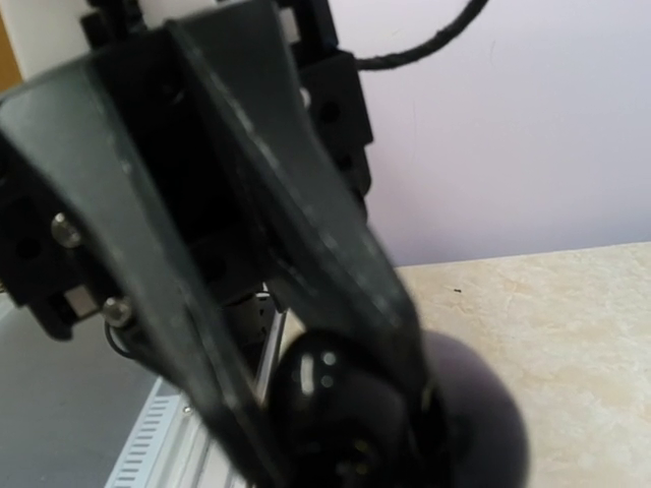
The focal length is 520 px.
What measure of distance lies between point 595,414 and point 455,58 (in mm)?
488

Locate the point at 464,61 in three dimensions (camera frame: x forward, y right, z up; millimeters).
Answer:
(682, 199, 253)

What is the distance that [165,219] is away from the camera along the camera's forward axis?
0.215 feet

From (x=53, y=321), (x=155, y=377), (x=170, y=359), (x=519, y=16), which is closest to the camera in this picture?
(x=170, y=359)

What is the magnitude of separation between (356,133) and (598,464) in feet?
1.236

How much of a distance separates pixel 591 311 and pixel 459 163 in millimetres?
285

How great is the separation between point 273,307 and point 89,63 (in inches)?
22.52

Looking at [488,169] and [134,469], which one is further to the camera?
[488,169]

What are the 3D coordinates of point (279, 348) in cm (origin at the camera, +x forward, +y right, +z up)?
(60.4, -4.9, -12.2)

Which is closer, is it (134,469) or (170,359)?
(170,359)

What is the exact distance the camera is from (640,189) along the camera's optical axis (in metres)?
0.741

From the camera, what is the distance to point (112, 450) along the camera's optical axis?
45.6cm

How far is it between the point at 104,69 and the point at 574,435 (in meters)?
0.452

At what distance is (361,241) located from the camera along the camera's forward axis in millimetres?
60

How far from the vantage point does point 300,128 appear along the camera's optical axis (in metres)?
0.073

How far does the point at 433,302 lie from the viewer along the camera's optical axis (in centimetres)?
64.7

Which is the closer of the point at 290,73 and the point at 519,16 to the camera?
the point at 290,73

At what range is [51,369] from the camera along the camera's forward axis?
596 millimetres

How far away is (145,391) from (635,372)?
510mm

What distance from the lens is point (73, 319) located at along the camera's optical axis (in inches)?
5.07

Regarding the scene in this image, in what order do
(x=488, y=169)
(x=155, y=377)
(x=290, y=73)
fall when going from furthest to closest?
(x=488, y=169) → (x=155, y=377) → (x=290, y=73)

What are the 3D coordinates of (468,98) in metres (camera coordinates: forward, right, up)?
(0.701, 0.208, 0.206)

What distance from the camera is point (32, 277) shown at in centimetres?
11.7
